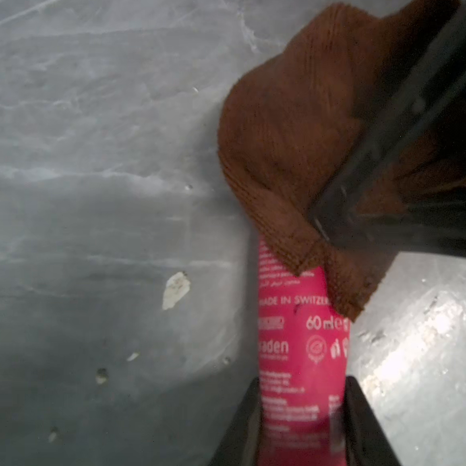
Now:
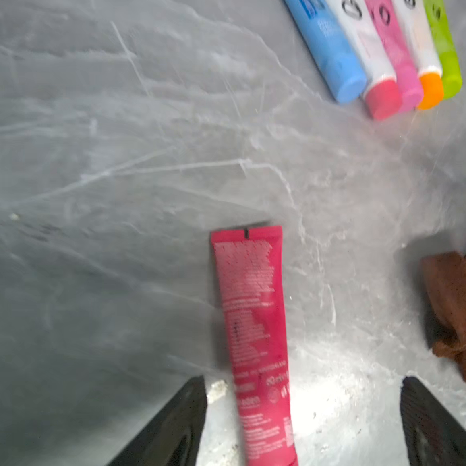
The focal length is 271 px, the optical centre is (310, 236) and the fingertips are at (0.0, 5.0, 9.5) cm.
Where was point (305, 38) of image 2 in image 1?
out of view
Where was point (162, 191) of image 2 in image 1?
[21, 46]
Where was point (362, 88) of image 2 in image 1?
out of view
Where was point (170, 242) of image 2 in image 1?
[51, 107]
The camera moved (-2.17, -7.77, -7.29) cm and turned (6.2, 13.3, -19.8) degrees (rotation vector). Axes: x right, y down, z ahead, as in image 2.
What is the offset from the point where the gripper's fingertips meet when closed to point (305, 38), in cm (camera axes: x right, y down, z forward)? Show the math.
Match in image 1: out of view, so can't triangulate
Depth ≈ 22.7 cm
Right of the camera ≈ -0.4 cm
Down from the camera ≈ -15.6 cm
From the fingertips = (right, down, depth) - fingertips = (-0.4, -15.6, 22.7) - (0.0, 5.0, 9.5) = (-0.4, -20.6, 13.2) cm
Between the fingers? no
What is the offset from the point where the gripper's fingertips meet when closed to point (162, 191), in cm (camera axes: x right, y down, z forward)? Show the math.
Match in image 1: (21, 46)
Lens distortion: small
Corrected for the turn = (21, 46) rotated by (-6.2, -13.3, 19.8) degrees = (-7, -71)
Parallax in y = -71 - 191 = -262 px
Pixels from centre = -71 - 236 = -307 px
Depth = (focal length × move down - pixels from centre × move ahead) / parallax = (271 × (-7.77) - (-307) × (-7.29)) / (-262) = (-2105.67 - 2238.03) / (-262) = -4343.7 / (-262) = 16.6 cm
Right of the camera ≈ -9.0 cm
Down from the camera ≈ -2.6 cm
From the fingertips = (right, down, depth) - fingertips = (-9.0, -2.6, 16.6) - (0.0, 5.0, 9.5) = (-9.0, -7.6, 7.1) cm
Between the fingers? no
